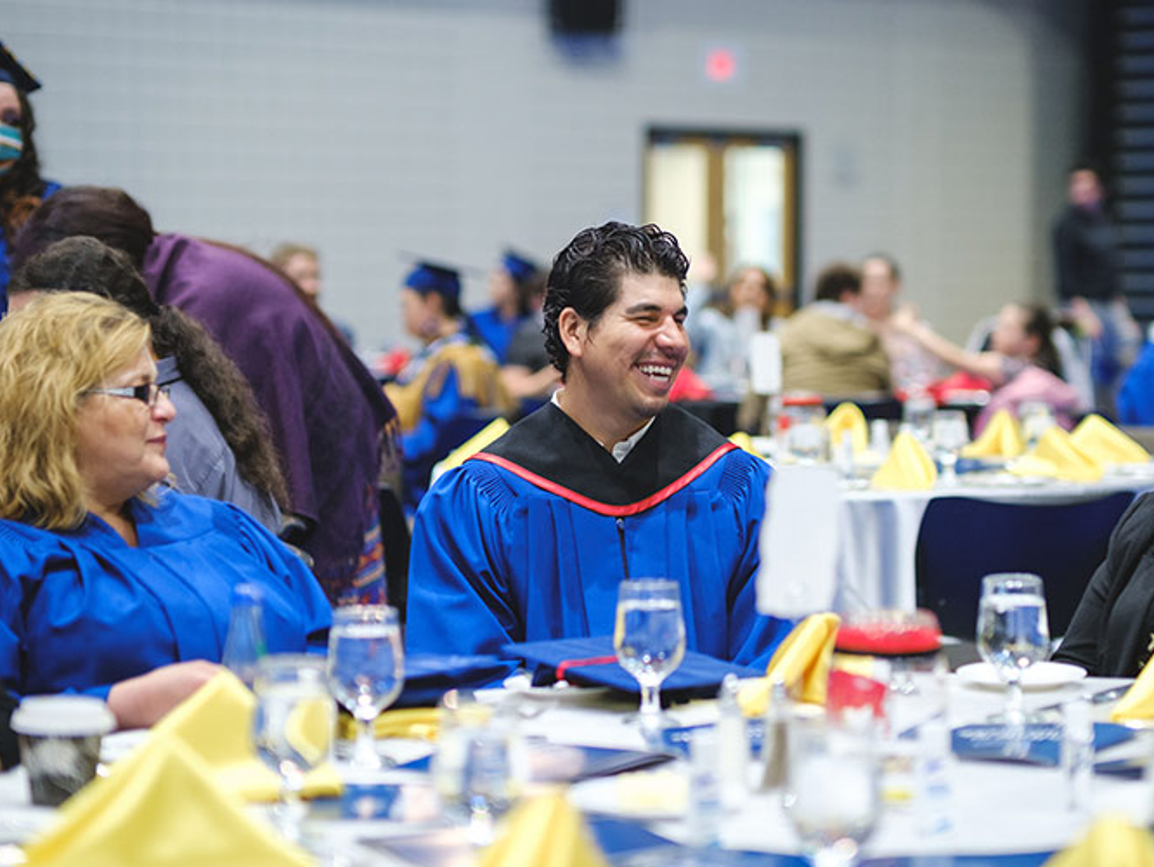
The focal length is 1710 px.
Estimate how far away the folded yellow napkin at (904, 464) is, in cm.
485.2
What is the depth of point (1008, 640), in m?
2.08
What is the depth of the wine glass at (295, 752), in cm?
163.1
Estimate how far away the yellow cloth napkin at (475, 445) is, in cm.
465.2
